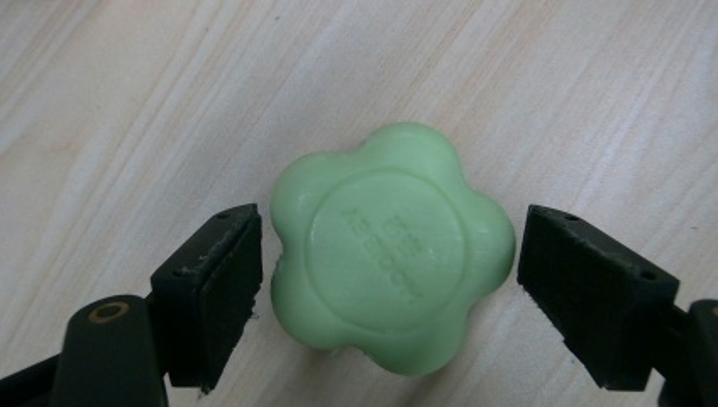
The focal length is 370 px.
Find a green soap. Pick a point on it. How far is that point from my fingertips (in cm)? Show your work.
Where the fingertips would meet: at (390, 228), depth ≈ 11.4 cm
Green soap: at (397, 239), depth ≈ 8.7 cm
Forward = object depth - fingertip depth = 8.7 - 11.4 = -2.7 cm
Right of the fingertips ≈ -0.1 cm
Down from the fingertips ≈ 0.1 cm
Total distance = sqrt(forward^2 + right^2 + down^2) = sqrt((-2.7)^2 + (-0.1)^2 + 0.1^2) = 2.7 cm
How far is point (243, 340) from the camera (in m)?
0.124
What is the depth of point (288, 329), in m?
0.091
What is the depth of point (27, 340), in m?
0.128
